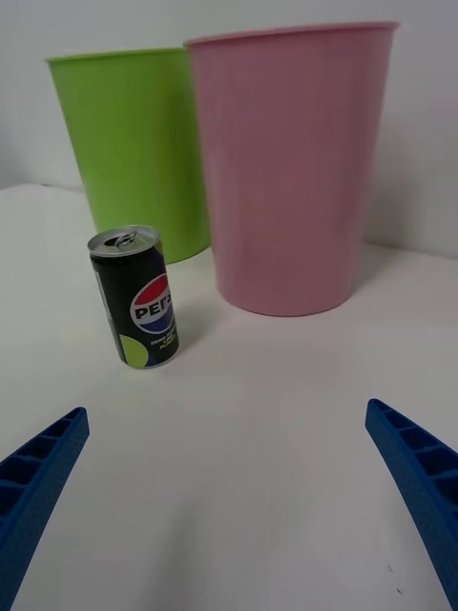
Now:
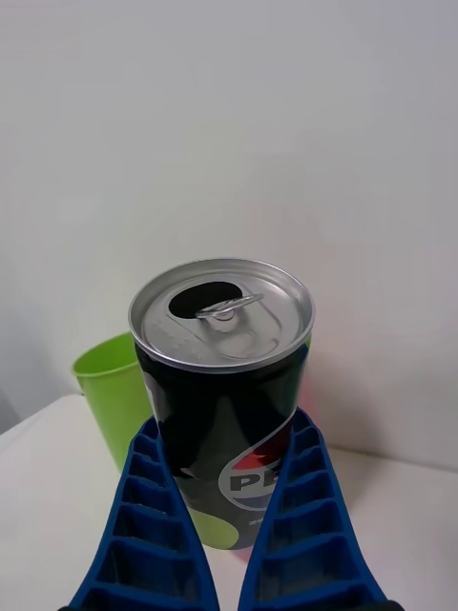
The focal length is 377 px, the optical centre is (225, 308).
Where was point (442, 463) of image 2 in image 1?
out of view
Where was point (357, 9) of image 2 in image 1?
out of view
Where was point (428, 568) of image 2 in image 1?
out of view
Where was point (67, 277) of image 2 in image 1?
out of view
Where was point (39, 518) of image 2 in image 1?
out of view
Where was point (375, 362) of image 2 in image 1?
[440, 116]
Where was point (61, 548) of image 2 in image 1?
[18, 293]
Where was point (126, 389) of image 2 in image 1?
[121, 90]
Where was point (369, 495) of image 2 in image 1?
[389, 272]
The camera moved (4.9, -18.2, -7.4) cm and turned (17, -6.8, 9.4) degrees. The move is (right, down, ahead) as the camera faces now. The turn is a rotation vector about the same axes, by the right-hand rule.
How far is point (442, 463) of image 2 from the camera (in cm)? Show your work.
Match in image 1: out of view, so can't triangulate
Estimated depth ≈ 46.3 cm
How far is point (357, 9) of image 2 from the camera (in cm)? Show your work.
Match in image 1: out of view, so can't triangulate
Estimated depth ≈ 34.3 cm
